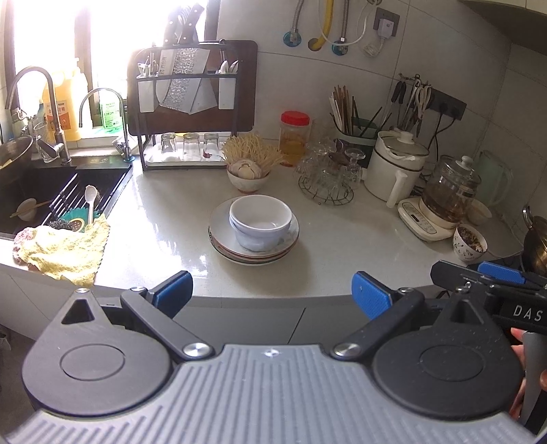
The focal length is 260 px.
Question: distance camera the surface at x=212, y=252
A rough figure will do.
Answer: Its depth is about 52 cm.

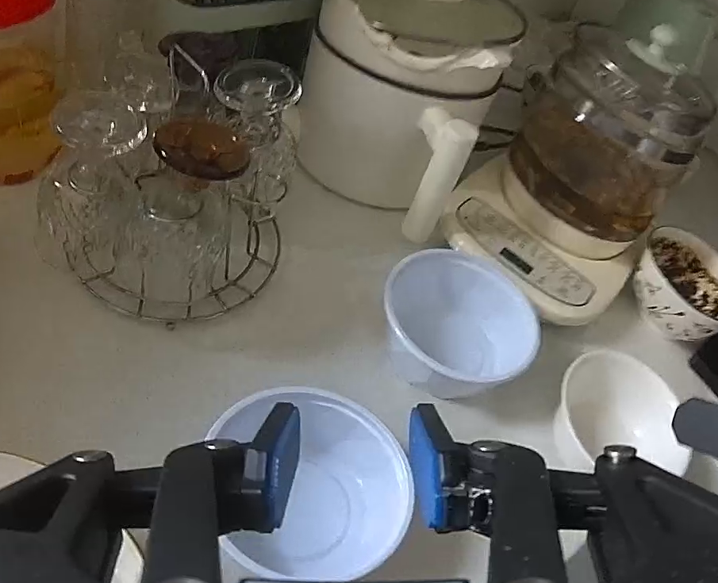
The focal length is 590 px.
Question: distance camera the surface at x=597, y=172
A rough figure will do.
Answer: Its depth is about 46 cm.

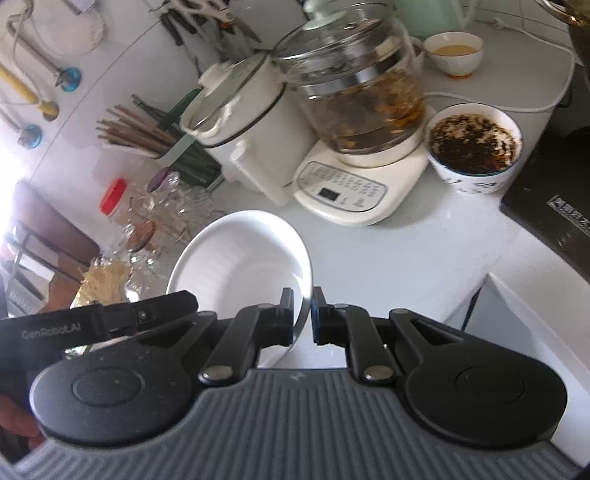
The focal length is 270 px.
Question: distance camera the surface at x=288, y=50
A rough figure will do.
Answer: Its depth is about 25 cm.

